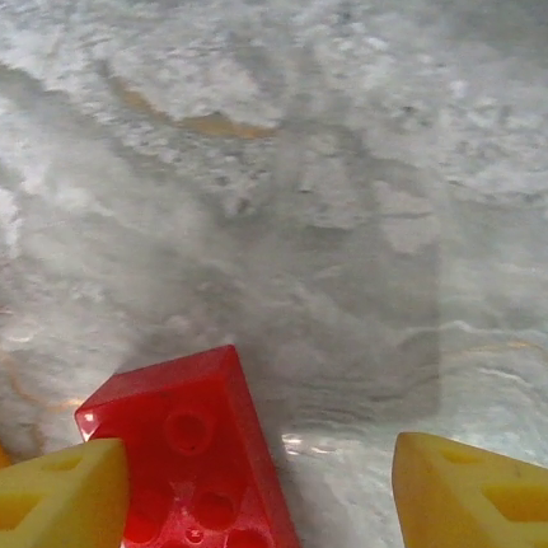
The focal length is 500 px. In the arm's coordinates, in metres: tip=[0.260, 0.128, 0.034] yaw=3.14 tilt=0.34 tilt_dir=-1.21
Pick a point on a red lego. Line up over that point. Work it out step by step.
Red lego: at (209, 516)
Going straight down, the gripper lands at: (267, 439)
Error right in the picture ≈ -0.012 m
Error up in the picture ≈ -0.012 m
Picture right, in the arm's axes = (cos(yaw), sin(yaw)) = (cos(3.14), sin(3.14)) = (-1.000, 0.002)
Picture up, in the arm's axes = (-sin(yaw), cos(yaw)) = (-0.002, -1.000)
Move = error right × picture right + error up × picture up = -0.012 × (-1.000, 0.002) + (-0.012) × (-0.002, -1.000) = (0.012, 0.012) m
Target = tip + move = (0.260, 0.128) + (0.012, 0.012) = (0.272, 0.140) m
Distance to move = √(0.012² + 0.012²) = 0.017 m
Already lined up (within 0.02 m)? 0.017 < 0.02, so yes
